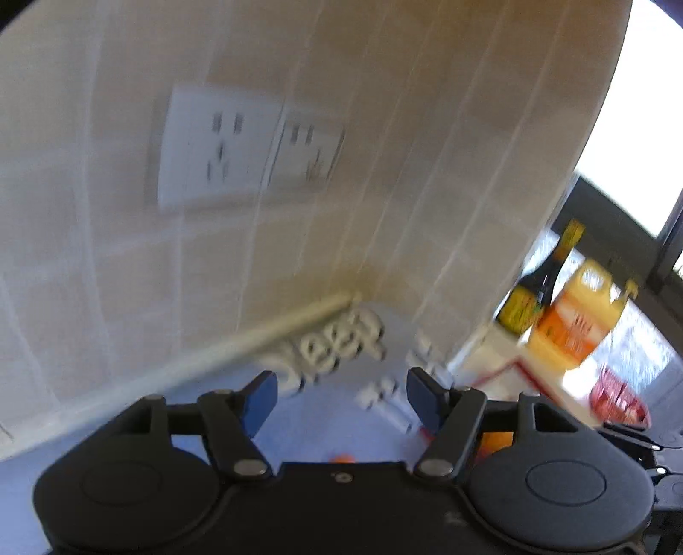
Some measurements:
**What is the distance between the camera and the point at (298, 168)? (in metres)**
From the look of it, the point at (298, 168) is 0.253 m from the camera.

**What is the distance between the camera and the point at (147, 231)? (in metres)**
From the look of it, the point at (147, 231) is 0.186 m from the camera.

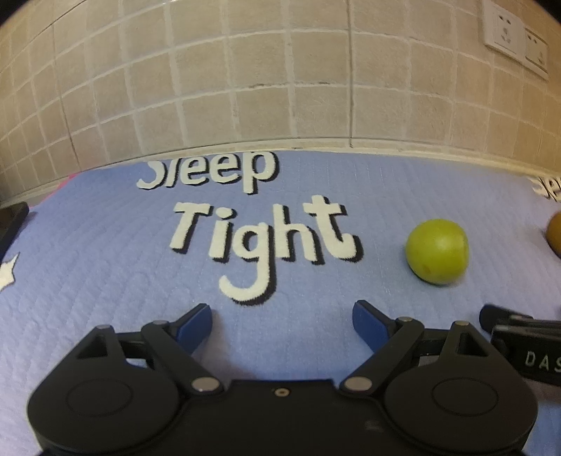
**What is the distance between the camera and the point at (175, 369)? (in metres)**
From the look of it, the point at (175, 369) is 0.064 m from the camera.

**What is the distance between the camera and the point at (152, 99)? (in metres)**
From the look of it, the point at (152, 99) is 0.284 m from the camera.

